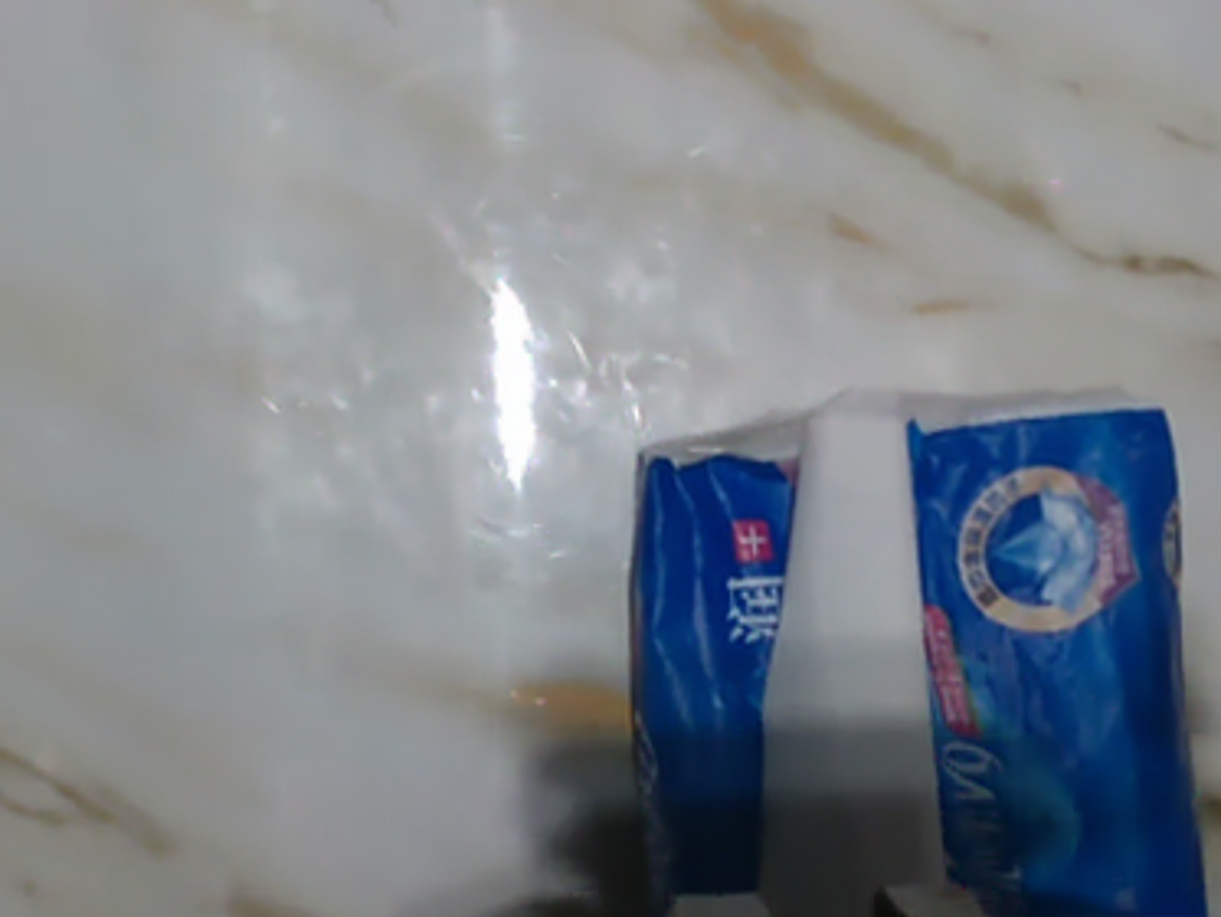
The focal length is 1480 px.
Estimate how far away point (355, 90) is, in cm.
30.9
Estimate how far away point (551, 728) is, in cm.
31.4
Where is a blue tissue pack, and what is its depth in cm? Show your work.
Location: (1045, 473)
Endpoints: (933, 682), (1181, 665)
Apparent size = sqrt((1181 - 933)^2 + (682 - 665)^2) = 249 px
Actual size: about 4.7 cm
Depth = focal length * actual size / apparent size = 1480 * 4.7 / 249 = 27.9 cm
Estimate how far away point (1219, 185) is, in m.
0.313
